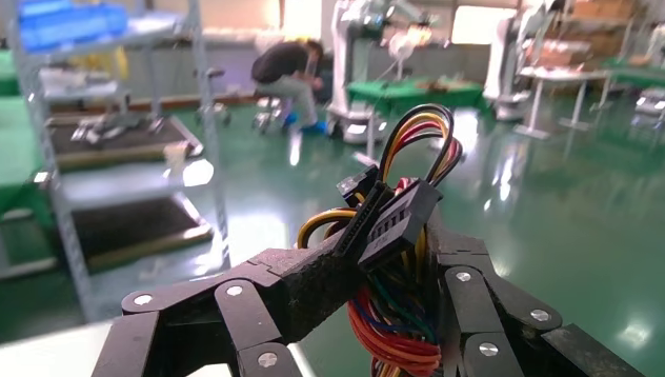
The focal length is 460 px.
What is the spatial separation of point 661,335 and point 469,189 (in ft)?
5.824

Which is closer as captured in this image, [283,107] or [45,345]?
[45,345]

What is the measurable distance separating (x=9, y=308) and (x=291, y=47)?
11.108 feet

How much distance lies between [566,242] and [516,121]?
128.21 inches

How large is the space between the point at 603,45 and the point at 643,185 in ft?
15.373

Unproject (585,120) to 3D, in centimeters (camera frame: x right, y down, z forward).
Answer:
(315.0, -84.8, 551.1)

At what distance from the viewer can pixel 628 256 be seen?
2.590 m

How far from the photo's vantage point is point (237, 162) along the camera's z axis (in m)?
3.888

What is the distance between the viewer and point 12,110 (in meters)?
1.956

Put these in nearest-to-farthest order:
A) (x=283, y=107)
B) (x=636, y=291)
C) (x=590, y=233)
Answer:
(x=636, y=291)
(x=590, y=233)
(x=283, y=107)

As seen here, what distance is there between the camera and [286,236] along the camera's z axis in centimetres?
273.5

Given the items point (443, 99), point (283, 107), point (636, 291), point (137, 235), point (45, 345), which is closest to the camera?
point (45, 345)

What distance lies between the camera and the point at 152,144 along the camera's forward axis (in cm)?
178.2

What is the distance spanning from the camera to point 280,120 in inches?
193.75

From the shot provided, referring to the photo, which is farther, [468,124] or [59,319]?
[468,124]

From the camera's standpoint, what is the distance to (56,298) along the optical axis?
2.143 meters

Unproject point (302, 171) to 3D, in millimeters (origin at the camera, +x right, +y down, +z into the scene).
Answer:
(-232, -134, 3722)

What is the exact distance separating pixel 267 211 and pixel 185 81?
9.742ft

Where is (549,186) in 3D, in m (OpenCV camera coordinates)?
(1.751, -0.013, 3.572)

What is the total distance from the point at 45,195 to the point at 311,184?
220.8cm

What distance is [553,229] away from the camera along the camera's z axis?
2.916m

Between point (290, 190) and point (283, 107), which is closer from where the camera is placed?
point (290, 190)

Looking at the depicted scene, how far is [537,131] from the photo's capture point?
16.694ft
